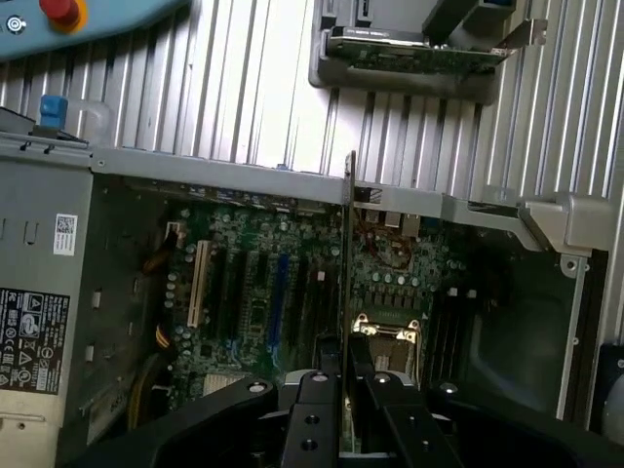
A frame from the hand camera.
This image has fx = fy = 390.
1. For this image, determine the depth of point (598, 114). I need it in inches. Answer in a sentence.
Along the camera's viewing axis, point (598, 114) is 16.6 inches out.
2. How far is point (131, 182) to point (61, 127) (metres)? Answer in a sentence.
Point (61, 127) lies at a distance from point (131, 182) of about 0.054 metres.
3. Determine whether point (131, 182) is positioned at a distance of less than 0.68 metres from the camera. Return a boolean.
True
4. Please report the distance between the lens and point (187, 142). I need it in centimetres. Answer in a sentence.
The estimated depth of point (187, 142) from the camera is 39.7 centimetres.
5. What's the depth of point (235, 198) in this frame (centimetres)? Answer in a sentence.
In camera coordinates, point (235, 198) has a depth of 30.4 centimetres.
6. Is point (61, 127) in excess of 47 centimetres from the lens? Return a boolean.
False
